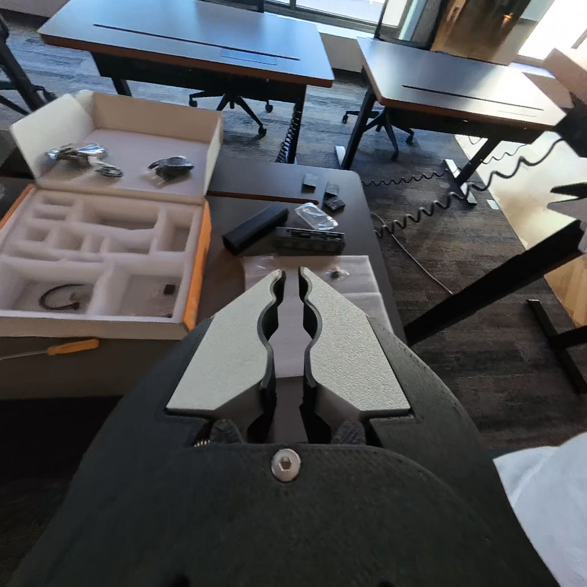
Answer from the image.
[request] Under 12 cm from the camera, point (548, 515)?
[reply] No.
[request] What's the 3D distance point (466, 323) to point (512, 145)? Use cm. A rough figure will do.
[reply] 246
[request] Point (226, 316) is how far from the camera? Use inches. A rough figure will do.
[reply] 4
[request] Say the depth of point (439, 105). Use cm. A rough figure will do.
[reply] 126
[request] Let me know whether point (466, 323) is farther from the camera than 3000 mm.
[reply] No.
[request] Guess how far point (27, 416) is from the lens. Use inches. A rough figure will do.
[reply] 14
